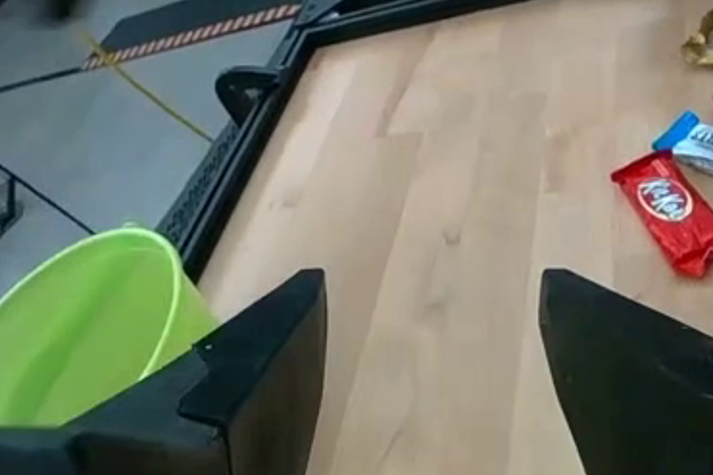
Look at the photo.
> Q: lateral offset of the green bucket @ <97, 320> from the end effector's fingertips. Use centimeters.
Maybe 18.1 centimeters to the left.
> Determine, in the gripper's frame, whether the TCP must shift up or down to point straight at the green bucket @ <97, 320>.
Go down.
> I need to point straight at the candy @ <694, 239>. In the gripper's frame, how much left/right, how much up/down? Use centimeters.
Shift 15.0 centimeters to the right and 7.3 centimeters down.
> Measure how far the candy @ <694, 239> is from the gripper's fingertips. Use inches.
That's about 10.1 inches.
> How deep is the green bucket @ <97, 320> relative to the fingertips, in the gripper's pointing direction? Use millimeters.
226 millimeters.
